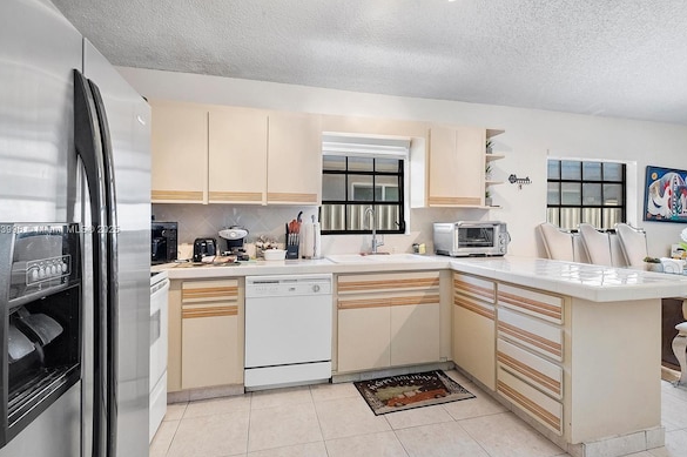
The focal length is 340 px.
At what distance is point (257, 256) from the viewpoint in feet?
10.0

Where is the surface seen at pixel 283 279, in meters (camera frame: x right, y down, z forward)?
(-0.44, 0.37, 2.51)

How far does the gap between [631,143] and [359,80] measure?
3.59 meters

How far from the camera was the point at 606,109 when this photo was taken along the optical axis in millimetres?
3951

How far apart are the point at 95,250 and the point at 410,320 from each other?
7.86 feet

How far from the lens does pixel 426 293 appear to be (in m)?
2.82

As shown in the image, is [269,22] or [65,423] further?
[269,22]

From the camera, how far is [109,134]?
838 millimetres

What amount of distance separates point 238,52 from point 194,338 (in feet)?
7.21

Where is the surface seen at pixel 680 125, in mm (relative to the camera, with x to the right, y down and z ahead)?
(4359, -1333, 4442)

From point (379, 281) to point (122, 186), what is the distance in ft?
6.63

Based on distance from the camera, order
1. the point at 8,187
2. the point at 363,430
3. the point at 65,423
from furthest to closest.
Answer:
the point at 363,430
the point at 65,423
the point at 8,187

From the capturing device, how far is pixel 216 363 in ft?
7.89

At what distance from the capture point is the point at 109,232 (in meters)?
0.77

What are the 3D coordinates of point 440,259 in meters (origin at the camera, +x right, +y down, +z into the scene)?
(0.85, 0.27, 3.01)

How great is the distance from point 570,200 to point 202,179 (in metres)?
4.27

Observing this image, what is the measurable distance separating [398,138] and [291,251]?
1465 mm

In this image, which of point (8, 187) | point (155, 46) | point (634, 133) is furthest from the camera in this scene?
point (634, 133)

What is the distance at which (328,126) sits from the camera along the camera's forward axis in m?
3.00

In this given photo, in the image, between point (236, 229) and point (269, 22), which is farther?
point (236, 229)

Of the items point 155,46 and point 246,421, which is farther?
point 155,46

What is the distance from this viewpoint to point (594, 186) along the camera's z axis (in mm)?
4412

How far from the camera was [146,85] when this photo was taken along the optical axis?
2942 millimetres
